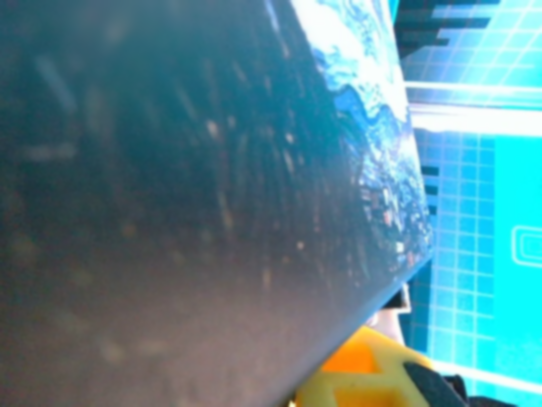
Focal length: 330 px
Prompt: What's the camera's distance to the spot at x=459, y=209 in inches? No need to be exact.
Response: Approximately 26 inches.

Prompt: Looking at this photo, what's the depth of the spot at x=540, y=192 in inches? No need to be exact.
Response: Approximately 25 inches.

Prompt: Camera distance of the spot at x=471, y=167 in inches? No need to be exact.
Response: Approximately 27 inches.

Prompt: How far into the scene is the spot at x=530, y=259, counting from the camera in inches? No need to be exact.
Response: Approximately 24 inches.

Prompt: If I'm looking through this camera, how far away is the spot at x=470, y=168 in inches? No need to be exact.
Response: Approximately 27 inches.

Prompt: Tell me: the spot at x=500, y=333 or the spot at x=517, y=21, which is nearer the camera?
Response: The spot at x=517, y=21.

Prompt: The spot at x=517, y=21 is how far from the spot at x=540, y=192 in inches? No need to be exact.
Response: Approximately 13 inches.

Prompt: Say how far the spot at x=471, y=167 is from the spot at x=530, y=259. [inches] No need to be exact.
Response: Approximately 8 inches.

